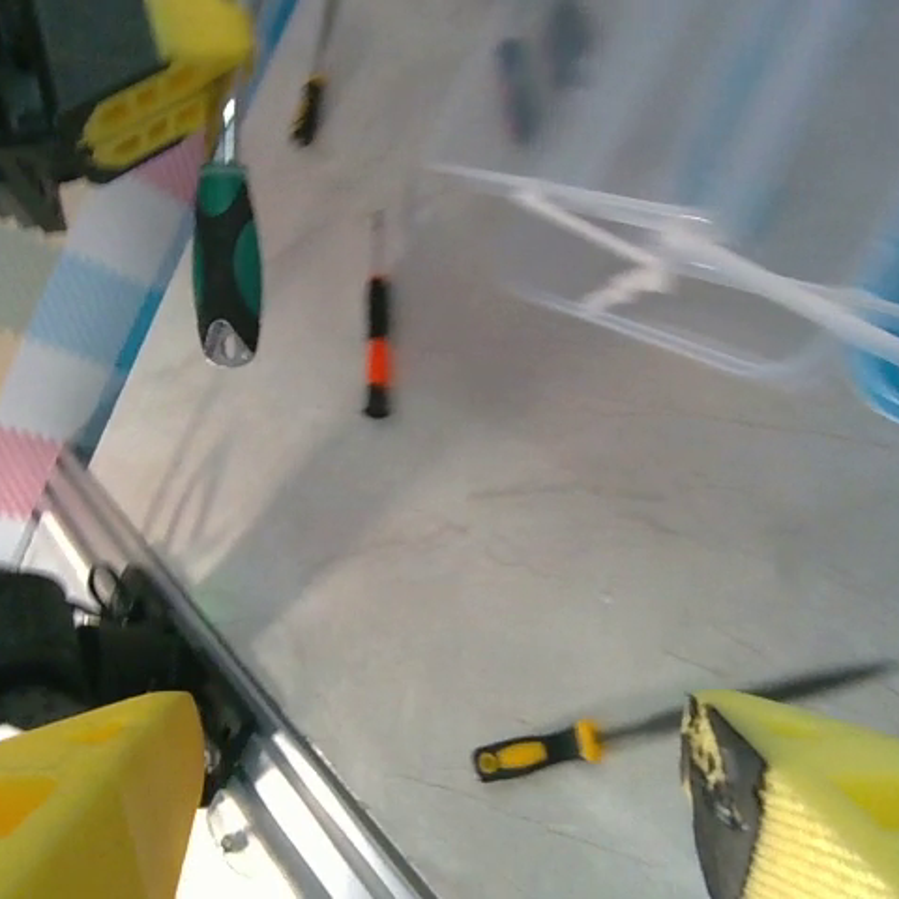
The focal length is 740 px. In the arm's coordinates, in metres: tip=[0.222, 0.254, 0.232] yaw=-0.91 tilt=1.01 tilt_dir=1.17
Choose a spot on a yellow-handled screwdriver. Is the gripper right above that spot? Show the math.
Yellow-handled screwdriver: at (540, 755)
Spot straight below the gripper: (825, 730)
Error right in the image ≈ -0.110 m
Error up in the image ≈ -0.008 m
Image right, in the arm's axes = (cos(yaw), sin(yaw)) = (cos(-0.91), sin(-0.91)) = (0.614, -0.790)
Image up, in the arm's axes = (-sin(yaw), cos(yaw)) = (0.790, 0.614)
Move = error right · image right + error up · image up = -0.110 · (0.614, -0.790) + (-0.008) · (0.790, 0.614) = (-0.074, 0.082) m
Goal = tip + move = (0.222, 0.254) + (-0.074, 0.082) = (0.148, 0.336) m
Distance to move = √((-0.074)² + 0.082²) = 0.110 m
Lined up (within 0.02 m)? 0.110 ≥ 0.02, so no
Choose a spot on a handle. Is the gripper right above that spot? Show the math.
Handle: at (227, 263)
Spot straight below the gripper: (825, 730)
Error right in the image ≈ -0.113 m
Error up in the image ≈ 0.143 m
Image right, in the arm's axes = (cos(yaw), sin(yaw)) = (cos(-0.91), sin(-0.91)) = (0.614, -0.790)
Image up, in the arm's axes = (-sin(yaw), cos(yaw)) = (0.790, 0.614)
Move = error right · image right + error up · image up = -0.113 · (0.614, -0.790) + 0.143 · (0.790, 0.614) = (0.044, 0.177) m
Goal = tip + move = (0.222, 0.254) + (0.044, 0.177) = (0.266, 0.431) m
Distance to move = √(0.044² + 0.177²) = 0.182 m
Lined up (within 0.02 m)? 0.182 ≥ 0.02, so no
